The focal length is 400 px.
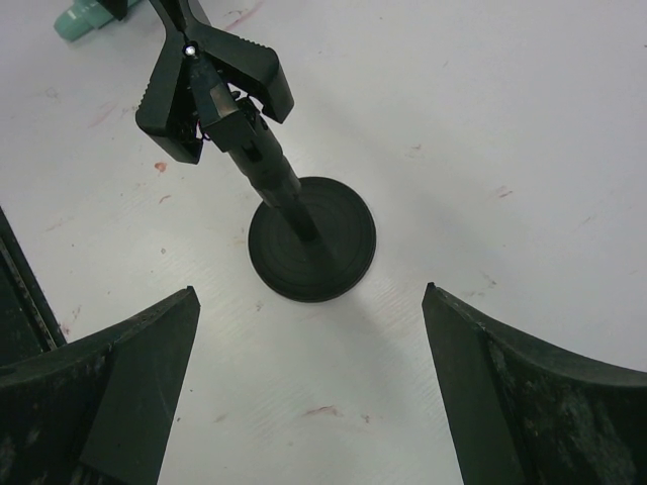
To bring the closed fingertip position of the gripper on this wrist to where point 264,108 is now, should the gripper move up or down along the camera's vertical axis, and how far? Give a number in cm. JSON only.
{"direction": "up", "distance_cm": 7.0}

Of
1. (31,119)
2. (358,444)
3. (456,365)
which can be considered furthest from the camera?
(31,119)

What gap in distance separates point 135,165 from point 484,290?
34.5cm

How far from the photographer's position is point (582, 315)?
303 millimetres

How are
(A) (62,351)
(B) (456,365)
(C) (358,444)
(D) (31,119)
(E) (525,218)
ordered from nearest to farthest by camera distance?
1. (A) (62,351)
2. (B) (456,365)
3. (C) (358,444)
4. (E) (525,218)
5. (D) (31,119)

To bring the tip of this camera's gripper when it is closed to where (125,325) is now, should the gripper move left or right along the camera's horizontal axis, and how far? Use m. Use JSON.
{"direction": "left", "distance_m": 0.048}

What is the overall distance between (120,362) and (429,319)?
0.321 ft

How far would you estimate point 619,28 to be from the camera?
0.360m

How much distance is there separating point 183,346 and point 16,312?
0.341 m

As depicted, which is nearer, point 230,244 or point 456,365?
point 456,365

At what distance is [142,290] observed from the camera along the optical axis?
358mm

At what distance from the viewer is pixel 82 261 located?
37.3 cm

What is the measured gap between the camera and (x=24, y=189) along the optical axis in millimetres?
403

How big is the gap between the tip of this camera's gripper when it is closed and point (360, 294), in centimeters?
18.6

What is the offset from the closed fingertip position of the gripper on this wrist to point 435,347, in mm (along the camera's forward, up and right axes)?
(-15, -15, 43)

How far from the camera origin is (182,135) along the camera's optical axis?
13.8 centimetres

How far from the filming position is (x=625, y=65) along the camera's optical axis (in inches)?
13.80

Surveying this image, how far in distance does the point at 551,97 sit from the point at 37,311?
512 mm

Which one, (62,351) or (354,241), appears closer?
(62,351)

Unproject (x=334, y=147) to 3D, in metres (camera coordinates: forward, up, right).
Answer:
(0.368, 0.090, 0.007)

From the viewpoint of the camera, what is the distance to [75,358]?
8.4 cm

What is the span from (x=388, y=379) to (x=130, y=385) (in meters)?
0.245

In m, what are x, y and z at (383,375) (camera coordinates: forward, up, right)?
(0.312, -0.103, 0.045)

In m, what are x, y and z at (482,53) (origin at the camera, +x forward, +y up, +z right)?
(0.372, 0.182, 0.148)

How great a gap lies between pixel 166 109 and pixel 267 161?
0.207 ft

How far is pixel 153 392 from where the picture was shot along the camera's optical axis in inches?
4.31
